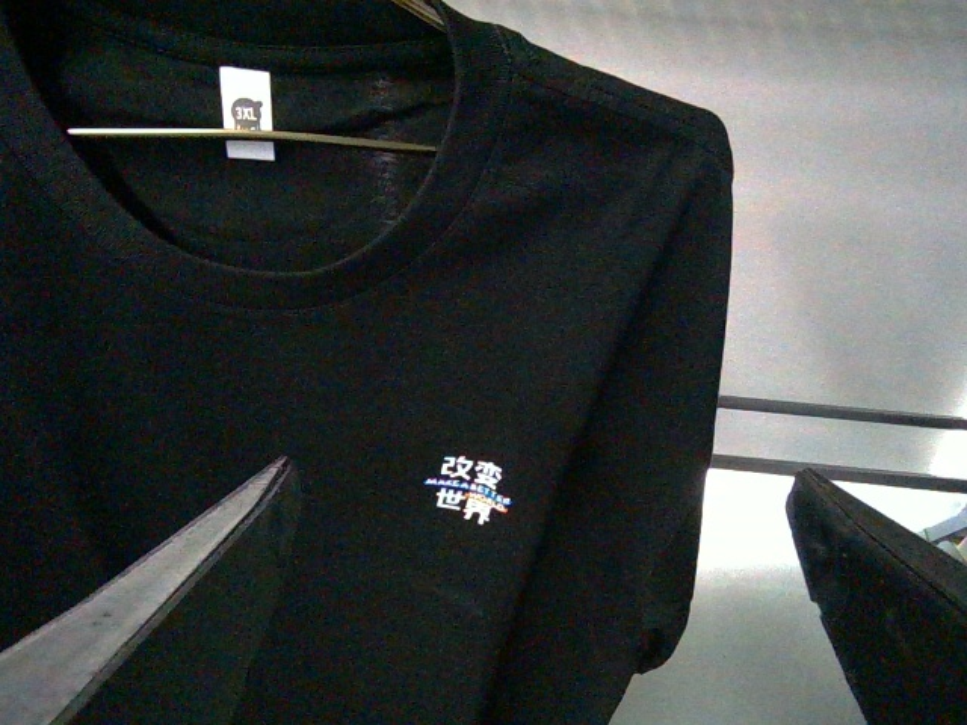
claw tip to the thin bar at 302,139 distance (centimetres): 18.6
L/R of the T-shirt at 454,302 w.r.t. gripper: left
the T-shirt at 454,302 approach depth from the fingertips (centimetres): 15.3
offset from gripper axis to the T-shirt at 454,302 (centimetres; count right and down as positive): -2.2, 3.4
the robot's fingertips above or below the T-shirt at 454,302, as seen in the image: below
